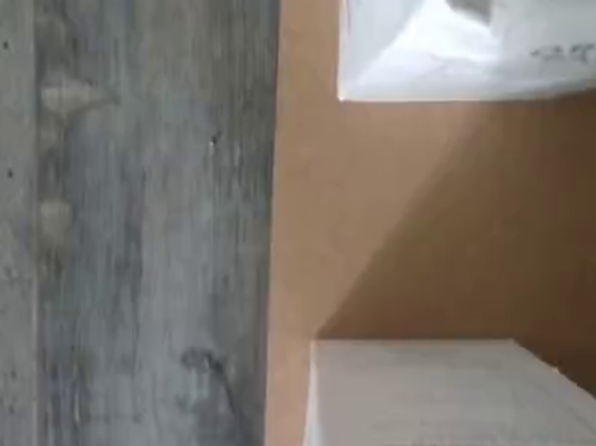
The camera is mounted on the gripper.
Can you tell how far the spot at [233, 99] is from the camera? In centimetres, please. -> Maybe 37.3 centimetres.
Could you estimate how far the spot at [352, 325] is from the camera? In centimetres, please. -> That's 30.8 centimetres.
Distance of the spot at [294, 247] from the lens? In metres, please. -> It's roughly 0.306 metres from the lens.
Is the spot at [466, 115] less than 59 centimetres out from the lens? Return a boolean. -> True
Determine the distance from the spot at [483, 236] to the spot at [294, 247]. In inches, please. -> I get 2.4 inches.
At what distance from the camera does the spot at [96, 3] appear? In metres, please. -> The camera is 0.369 metres from the spot at [96, 3].
